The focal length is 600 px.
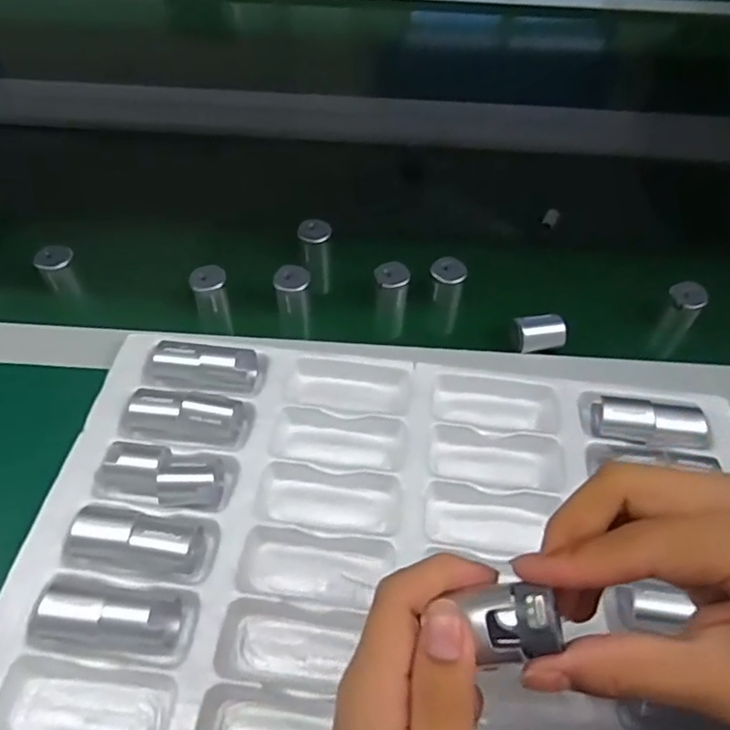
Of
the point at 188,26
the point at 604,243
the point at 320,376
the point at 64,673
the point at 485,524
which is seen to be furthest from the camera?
the point at 188,26

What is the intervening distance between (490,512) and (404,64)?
7.817 ft

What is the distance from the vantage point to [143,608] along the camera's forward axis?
33.7 cm

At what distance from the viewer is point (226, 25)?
2.061 m

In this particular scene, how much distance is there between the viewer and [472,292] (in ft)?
3.251

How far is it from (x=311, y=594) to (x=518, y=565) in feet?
0.573

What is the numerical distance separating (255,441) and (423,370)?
13.2cm

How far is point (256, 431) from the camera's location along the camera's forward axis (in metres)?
0.421

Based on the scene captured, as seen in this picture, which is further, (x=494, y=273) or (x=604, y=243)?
(x=494, y=273)

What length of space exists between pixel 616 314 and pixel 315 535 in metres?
0.649

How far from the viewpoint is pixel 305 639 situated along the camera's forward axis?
1.157ft

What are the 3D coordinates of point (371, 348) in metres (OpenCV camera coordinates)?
(0.005, -0.014, 0.487)

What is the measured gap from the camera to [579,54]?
6.444 feet

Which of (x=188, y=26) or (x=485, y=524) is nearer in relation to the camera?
(x=485, y=524)

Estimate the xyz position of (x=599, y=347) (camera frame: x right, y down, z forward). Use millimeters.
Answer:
(352, -28, 885)

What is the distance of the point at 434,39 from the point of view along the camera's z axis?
2.275 meters

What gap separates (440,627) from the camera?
0.719ft

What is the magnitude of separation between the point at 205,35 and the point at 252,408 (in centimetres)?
204.9

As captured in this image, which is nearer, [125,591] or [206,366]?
[125,591]

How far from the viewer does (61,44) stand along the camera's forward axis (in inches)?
68.90

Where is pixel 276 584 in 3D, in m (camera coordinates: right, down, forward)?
(-0.054, 0.133, 0.372)

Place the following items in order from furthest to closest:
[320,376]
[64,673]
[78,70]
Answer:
[78,70] → [320,376] → [64,673]

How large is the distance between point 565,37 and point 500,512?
6.825 feet
